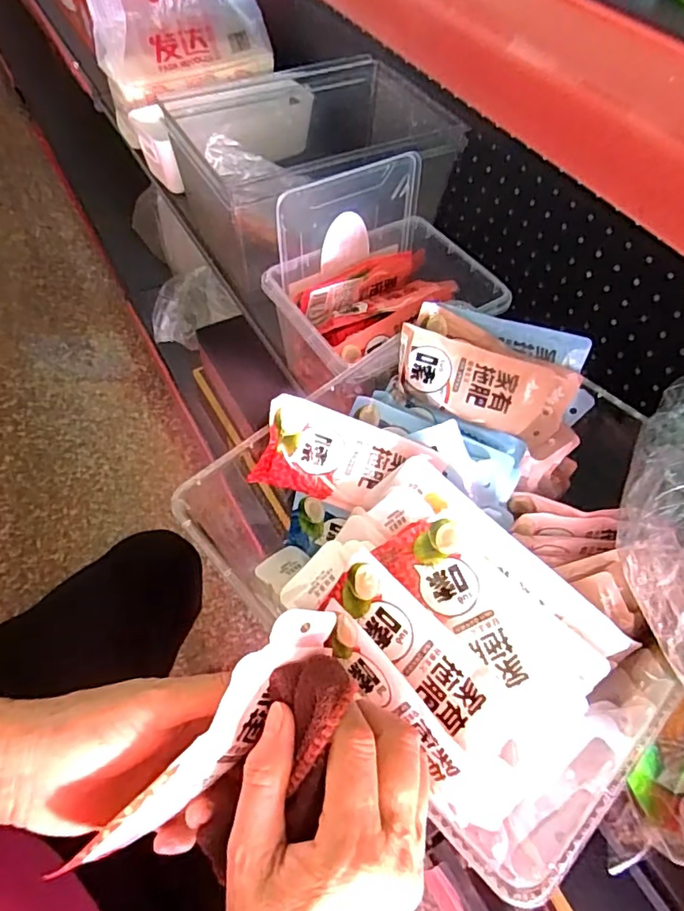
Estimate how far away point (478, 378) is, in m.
0.433
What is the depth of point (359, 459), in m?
0.401
